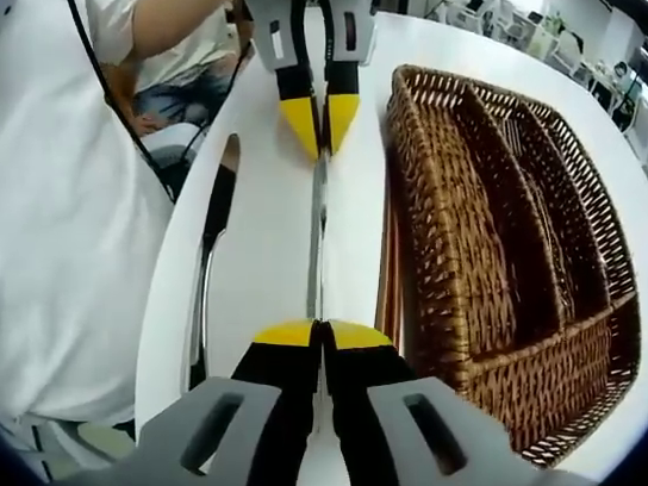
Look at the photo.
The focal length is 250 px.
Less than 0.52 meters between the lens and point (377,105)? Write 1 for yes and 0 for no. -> 1
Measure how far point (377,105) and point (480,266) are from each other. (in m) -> 0.190 meters
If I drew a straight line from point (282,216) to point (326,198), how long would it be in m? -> 0.035 meters
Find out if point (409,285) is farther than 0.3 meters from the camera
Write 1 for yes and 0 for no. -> 0
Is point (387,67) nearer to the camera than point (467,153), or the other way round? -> point (467,153)
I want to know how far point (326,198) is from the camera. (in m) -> 0.185 meters
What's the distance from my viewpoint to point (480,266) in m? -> 0.161 meters
